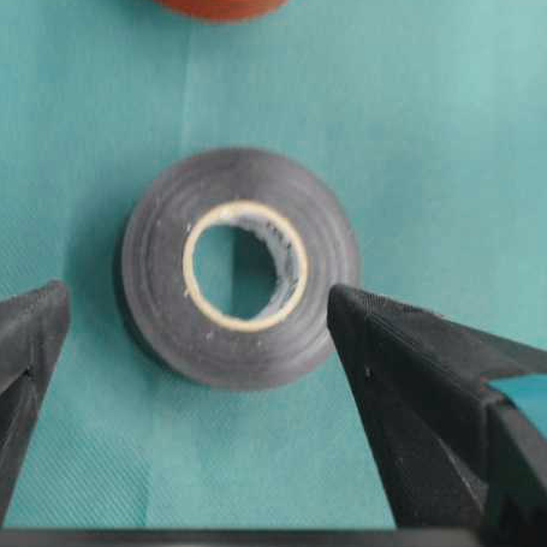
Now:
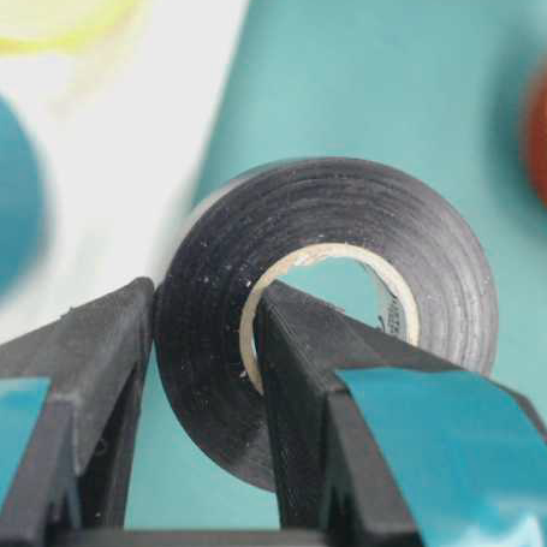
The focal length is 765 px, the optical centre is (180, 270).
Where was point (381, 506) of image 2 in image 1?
on the gripper
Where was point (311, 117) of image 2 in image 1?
out of view
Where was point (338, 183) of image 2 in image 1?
moved
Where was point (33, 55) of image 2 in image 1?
out of view
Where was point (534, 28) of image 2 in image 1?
out of view
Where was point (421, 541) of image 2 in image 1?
on the gripper
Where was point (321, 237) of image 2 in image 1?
moved
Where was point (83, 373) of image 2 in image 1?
on the gripper
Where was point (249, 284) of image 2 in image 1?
moved
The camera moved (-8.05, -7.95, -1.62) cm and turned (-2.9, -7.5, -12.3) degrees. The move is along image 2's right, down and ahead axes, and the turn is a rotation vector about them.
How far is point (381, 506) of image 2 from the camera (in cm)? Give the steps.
Match in image 1: it moves with the camera, so can't triangulate
Depth by eye ≈ 6.9 cm
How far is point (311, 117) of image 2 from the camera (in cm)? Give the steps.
Match in image 1: out of view, so can't triangulate
Depth by eye ≈ 23.8 cm
